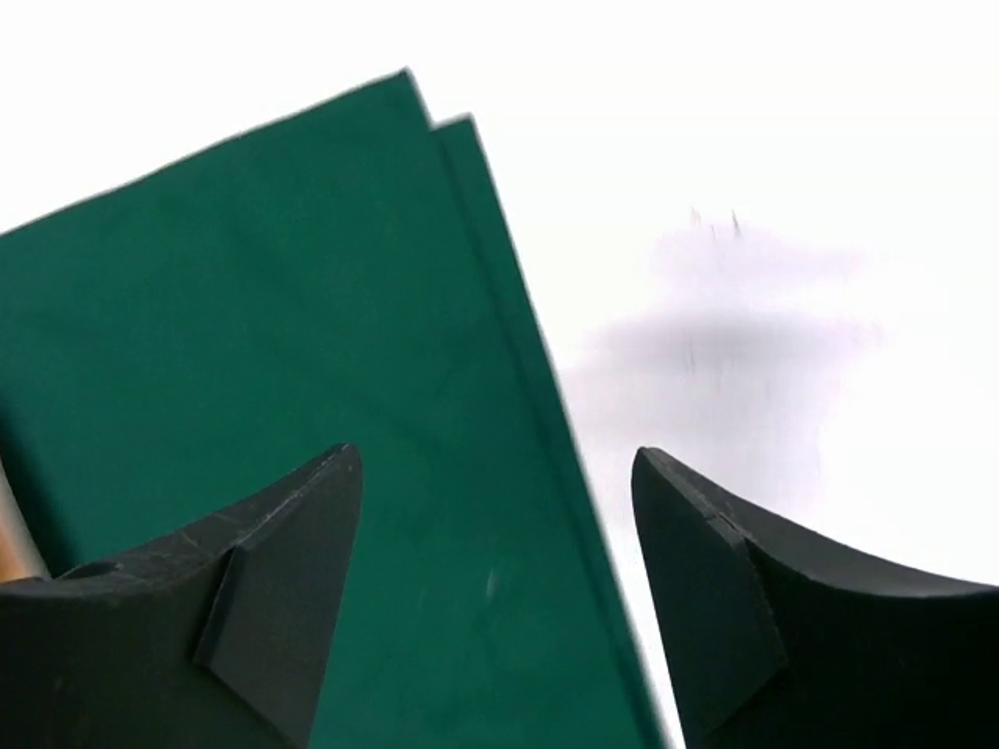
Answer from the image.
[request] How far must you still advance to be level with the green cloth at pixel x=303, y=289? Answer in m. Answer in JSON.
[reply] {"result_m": 0.101}
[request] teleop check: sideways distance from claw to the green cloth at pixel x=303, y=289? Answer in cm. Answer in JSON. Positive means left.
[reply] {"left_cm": 7.4}
